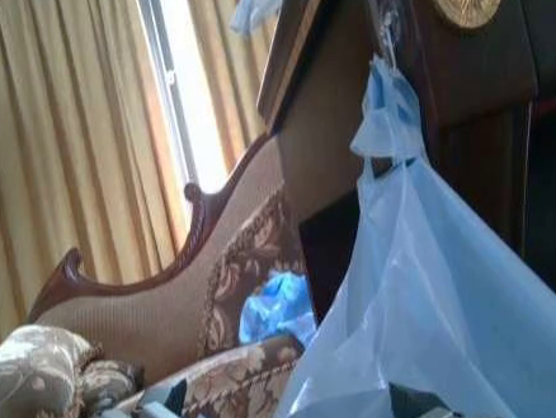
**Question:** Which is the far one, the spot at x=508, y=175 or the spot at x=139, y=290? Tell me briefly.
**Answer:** The spot at x=139, y=290, by depth.

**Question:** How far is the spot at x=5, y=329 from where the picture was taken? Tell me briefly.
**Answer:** Depth: 2.26 meters.

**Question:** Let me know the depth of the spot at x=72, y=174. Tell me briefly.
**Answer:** The camera is 2.35 meters from the spot at x=72, y=174.

